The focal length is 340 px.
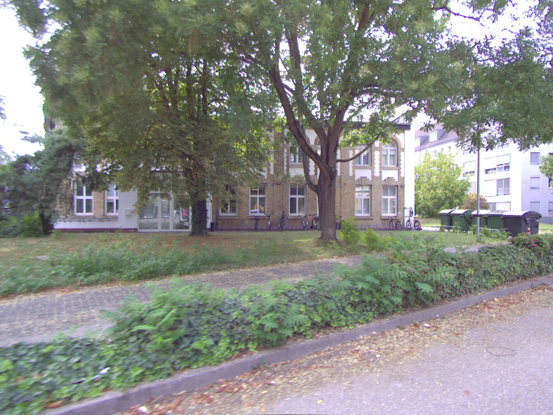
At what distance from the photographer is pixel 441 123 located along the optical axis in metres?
6.31

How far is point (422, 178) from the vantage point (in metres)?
43.0

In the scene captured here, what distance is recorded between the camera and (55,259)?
8395mm

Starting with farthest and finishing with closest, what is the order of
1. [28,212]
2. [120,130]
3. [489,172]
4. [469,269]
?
1. [489,172]
2. [28,212]
3. [120,130]
4. [469,269]

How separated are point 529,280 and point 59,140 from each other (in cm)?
1831

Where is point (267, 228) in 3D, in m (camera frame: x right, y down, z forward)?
(-0.50, 1.19, 20.07)

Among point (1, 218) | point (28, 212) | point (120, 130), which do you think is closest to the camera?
point (120, 130)

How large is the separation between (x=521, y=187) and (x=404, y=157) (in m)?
27.7

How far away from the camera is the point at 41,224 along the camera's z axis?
59.9 feet

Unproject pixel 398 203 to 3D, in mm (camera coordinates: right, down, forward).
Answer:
(9339, -289, 25651)

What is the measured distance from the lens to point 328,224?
12.1m

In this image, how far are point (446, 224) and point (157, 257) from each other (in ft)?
63.0

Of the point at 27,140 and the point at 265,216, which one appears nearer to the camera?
the point at 27,140

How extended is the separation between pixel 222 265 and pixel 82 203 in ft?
65.8

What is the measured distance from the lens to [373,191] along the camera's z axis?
25.5 metres

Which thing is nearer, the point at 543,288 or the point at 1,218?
the point at 543,288

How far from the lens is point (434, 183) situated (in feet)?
131

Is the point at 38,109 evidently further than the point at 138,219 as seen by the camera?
No

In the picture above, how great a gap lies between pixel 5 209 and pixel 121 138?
474 inches

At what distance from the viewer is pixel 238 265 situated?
7.66 meters

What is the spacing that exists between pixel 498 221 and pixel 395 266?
1588 cm

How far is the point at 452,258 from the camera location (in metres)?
5.18

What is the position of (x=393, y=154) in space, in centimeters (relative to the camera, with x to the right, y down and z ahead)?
(911, -395, 2616)
